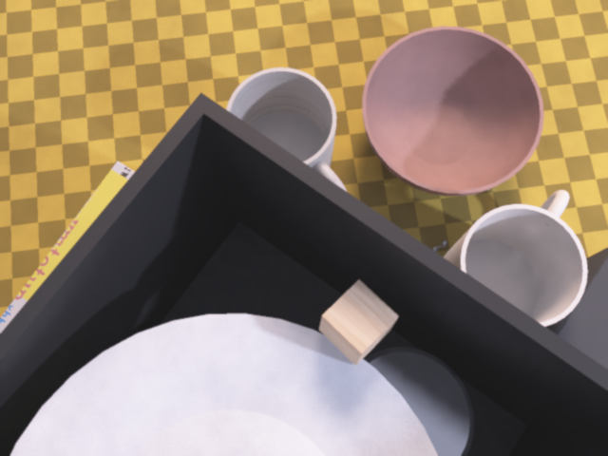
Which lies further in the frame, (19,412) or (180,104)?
(180,104)

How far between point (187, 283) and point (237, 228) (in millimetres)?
62

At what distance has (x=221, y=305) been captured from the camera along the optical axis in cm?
55.2

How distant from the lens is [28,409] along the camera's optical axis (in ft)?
1.33

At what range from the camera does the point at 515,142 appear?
1.845 ft

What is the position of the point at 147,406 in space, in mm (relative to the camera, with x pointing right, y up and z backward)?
(-87, -99, -378)

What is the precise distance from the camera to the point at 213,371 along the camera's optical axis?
389 millimetres

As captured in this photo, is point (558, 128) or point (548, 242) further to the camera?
point (558, 128)

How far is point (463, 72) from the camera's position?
588 millimetres

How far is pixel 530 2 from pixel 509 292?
0.904ft

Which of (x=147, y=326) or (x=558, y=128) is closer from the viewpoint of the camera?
(x=147, y=326)

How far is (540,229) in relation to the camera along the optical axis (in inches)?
19.87

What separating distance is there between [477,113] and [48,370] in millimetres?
404

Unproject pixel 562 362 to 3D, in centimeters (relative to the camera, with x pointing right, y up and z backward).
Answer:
(12.7, -6.6, -33.2)

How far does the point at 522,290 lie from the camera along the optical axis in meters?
0.56

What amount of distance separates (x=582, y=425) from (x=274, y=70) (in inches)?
12.94

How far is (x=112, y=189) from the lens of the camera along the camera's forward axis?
0.54m
